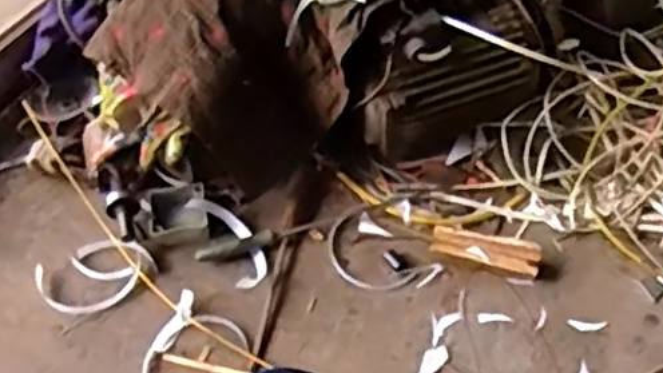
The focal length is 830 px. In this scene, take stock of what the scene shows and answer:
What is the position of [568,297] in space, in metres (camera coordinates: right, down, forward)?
(0.286, 0.134, 1.003)

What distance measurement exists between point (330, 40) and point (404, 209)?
23.4cm

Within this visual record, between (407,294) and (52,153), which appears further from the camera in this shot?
(52,153)

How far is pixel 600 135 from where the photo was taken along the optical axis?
1.093 m

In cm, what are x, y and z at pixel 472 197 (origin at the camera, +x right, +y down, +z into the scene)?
(18.5, 1.4, 108.5)

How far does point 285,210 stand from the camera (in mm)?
1081

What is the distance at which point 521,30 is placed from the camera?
104.8 centimetres

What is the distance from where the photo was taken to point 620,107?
110.5cm

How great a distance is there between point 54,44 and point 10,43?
0.059 meters

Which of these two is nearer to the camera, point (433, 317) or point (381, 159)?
point (433, 317)

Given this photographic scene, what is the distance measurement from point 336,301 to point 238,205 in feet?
0.632

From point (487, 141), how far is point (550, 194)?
0.374 feet

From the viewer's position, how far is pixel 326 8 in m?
0.981

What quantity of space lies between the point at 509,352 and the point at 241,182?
1.300ft

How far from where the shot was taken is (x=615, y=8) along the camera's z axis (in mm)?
1145

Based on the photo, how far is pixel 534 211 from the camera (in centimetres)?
106.0

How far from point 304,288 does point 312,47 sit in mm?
298

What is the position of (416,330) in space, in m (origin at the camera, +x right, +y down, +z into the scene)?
(0.101, 0.171, 0.993)

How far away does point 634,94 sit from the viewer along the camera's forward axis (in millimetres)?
1111

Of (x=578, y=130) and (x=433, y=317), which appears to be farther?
(x=578, y=130)

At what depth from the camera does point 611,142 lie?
1093 mm
